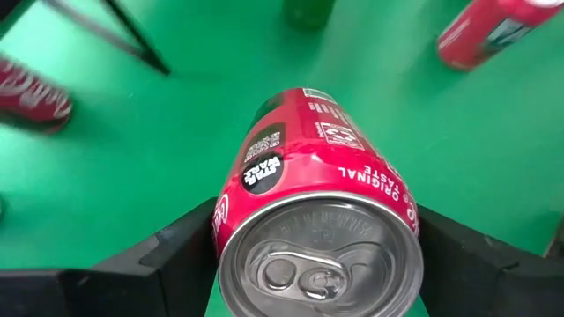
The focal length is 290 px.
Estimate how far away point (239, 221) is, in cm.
7.4
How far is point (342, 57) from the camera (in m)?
0.368
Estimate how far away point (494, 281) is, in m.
0.061
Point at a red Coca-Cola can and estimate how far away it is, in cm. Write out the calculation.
Location: (36, 106)
Edges: (13, 124), (40, 77)
Span in the image = √((40 − 13)² + (124 − 77)²) = 54 px
Actual span ≈ 5.4 cm
Distance = focal length × actual span / span in the image = 290 × 5.4 / 54 = 29.0 cm
